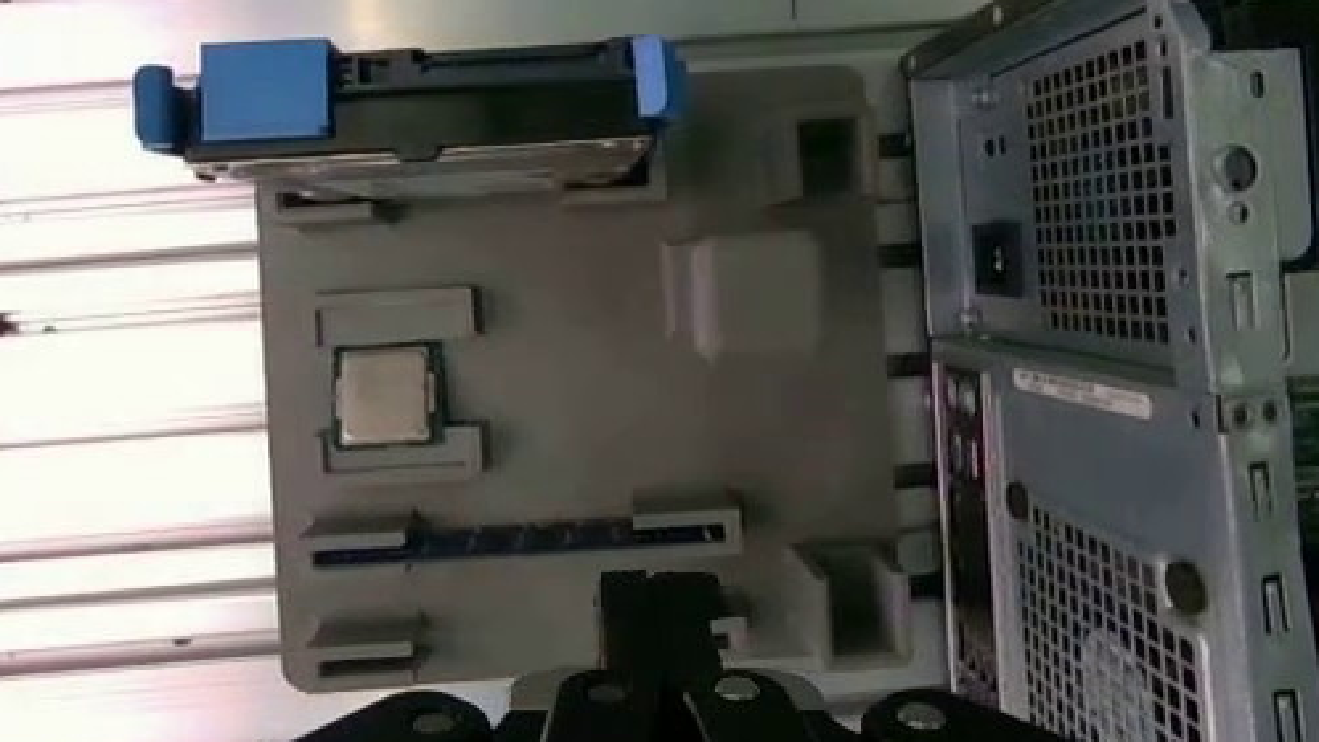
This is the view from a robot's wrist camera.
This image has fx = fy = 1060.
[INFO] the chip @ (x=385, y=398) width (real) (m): 0.036
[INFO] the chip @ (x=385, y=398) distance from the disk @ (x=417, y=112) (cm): 16.1
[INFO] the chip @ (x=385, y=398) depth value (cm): 35.8
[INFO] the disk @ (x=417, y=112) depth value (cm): 22.4
